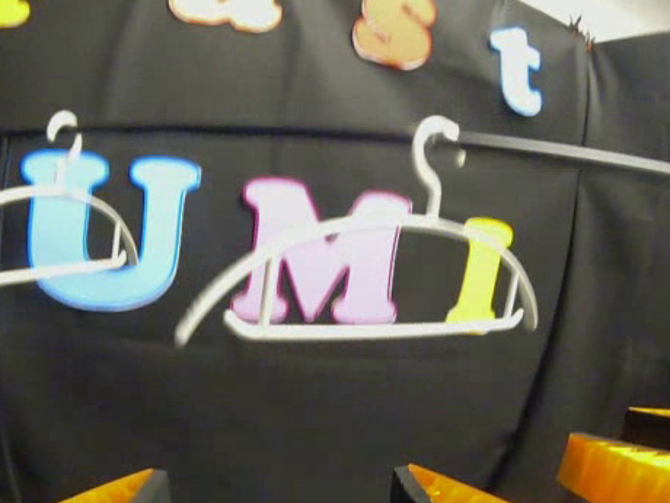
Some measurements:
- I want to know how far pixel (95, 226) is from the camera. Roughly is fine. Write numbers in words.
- Seven hundred fifty-five millimetres.
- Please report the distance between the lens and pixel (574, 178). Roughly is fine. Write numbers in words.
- One thousand one hundred twenty millimetres.
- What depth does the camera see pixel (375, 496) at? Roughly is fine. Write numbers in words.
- Nine hundred fifty-two millimetres.
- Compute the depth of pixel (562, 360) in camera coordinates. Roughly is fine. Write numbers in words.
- One thousand ninety-five millimetres.
